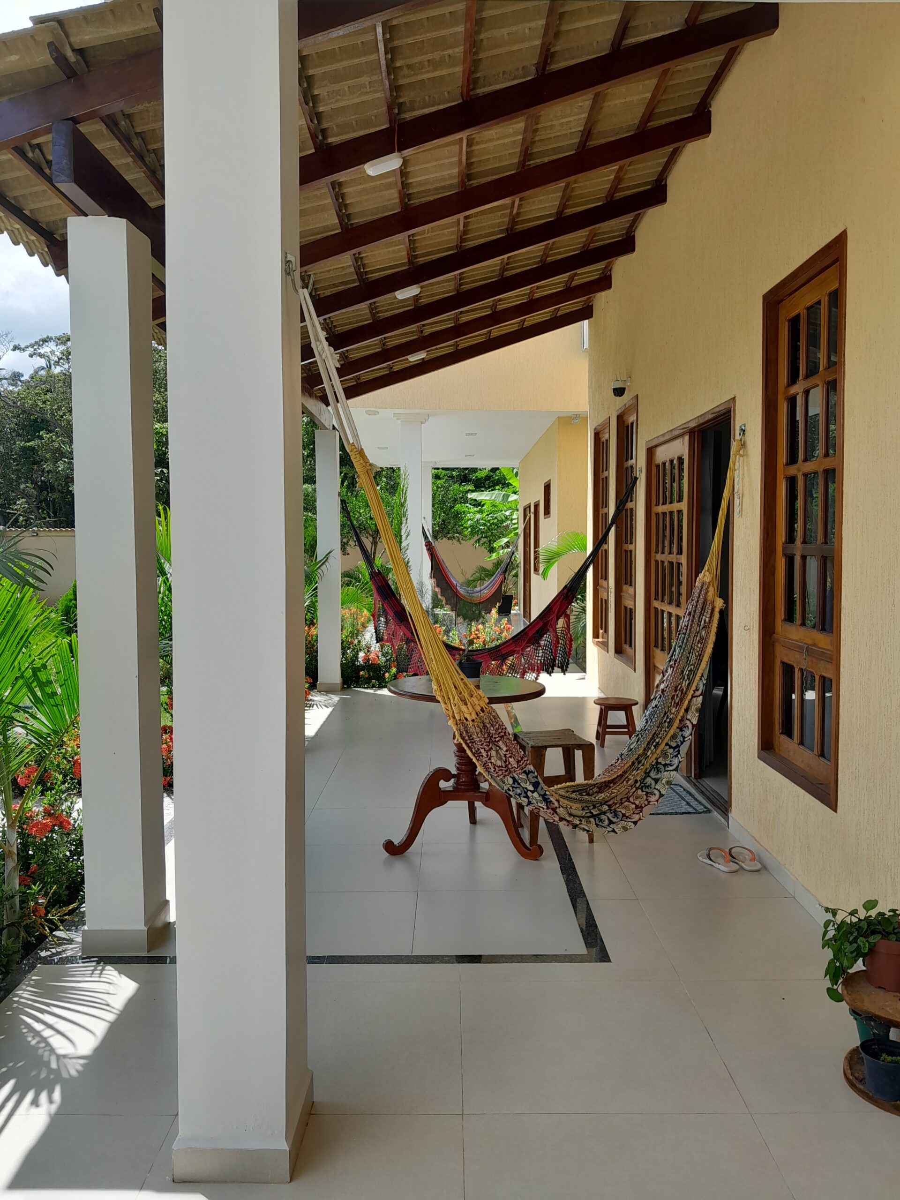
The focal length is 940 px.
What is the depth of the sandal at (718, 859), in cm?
422.5
